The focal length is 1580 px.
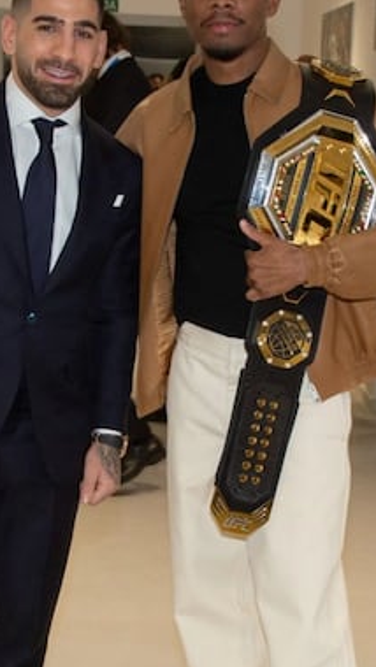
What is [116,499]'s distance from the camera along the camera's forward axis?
5.72 metres

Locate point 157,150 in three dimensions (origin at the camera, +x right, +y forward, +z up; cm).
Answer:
(-5, 274, 32)

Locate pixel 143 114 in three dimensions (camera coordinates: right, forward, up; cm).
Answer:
(-8, 283, 39)

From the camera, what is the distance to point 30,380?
8.53ft

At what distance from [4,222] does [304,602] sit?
0.81 m

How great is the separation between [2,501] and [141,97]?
2901 millimetres

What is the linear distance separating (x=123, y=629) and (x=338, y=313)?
5.92 feet

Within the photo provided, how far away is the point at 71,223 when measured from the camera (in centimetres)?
262

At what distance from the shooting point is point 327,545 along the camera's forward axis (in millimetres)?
2673

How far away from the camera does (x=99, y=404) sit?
276 cm

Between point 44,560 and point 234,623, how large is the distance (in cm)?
37

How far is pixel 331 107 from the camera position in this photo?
2.59m

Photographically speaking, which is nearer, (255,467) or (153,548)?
(255,467)

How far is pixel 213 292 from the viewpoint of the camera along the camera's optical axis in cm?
271

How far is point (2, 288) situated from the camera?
255 centimetres

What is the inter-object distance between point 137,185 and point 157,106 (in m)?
0.16

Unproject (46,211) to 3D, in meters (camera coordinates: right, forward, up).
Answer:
(-0.23, 2.59, 0.20)

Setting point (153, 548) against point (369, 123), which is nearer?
point (369, 123)

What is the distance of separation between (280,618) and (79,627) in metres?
1.64

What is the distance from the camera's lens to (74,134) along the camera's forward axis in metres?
2.66

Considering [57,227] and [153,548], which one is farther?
[153,548]
